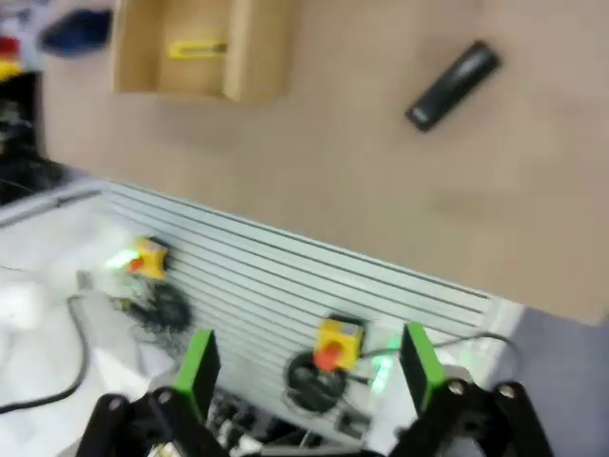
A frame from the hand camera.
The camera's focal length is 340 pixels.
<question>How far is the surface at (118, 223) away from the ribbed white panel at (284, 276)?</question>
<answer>~0.530 m</answer>
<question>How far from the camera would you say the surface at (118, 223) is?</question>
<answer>~0.865 m</answer>
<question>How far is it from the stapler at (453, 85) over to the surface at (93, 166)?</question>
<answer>~0.682 m</answer>
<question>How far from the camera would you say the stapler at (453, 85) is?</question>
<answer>~0.277 m</answer>
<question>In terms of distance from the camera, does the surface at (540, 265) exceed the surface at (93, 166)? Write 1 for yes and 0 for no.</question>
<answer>0</answer>
